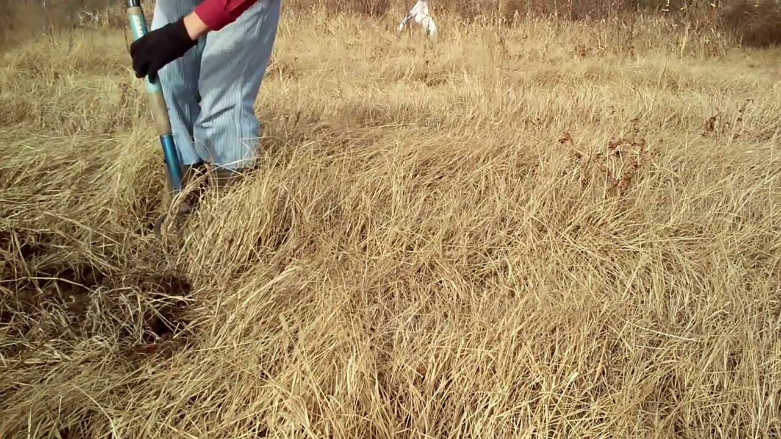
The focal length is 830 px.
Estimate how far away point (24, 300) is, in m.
1.927
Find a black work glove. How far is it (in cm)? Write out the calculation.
Pixel: (160, 49)
Opposite edges: (133, 68), (187, 30)
Span in pixels = sqrt((187 - 133)^2 + (68 - 30)^2) = 66 px
Actual span: about 16.5 cm
Depth = focal length * actual span / span in pixels = 830 * 16.5 / 66 = 207.5 cm
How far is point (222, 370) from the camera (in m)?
1.848
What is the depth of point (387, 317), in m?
2.043
